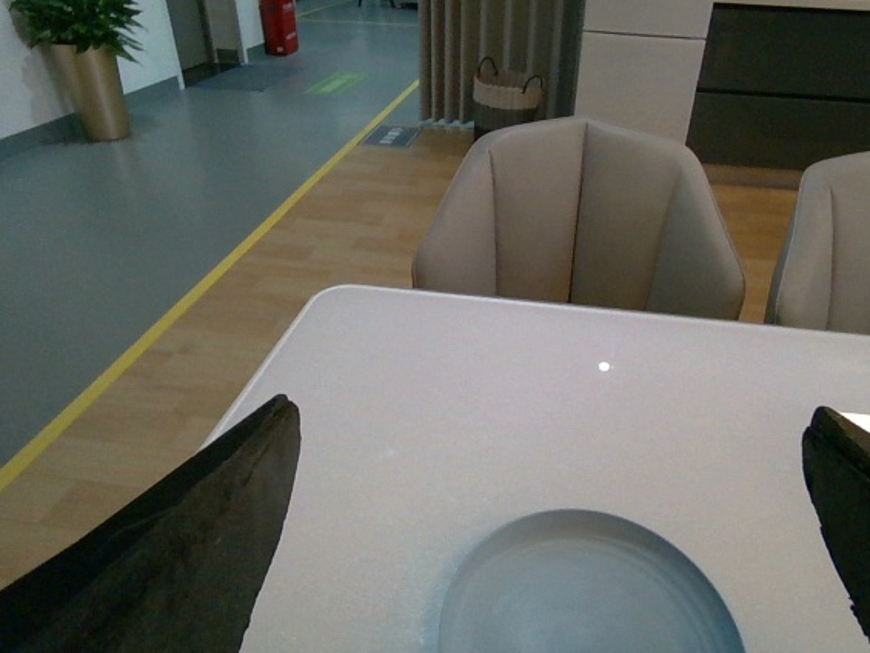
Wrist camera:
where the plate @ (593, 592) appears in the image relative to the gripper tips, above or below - below
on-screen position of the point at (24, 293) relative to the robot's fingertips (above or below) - above
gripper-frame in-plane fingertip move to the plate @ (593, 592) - 6.5 cm to the right, 33.8 cm down
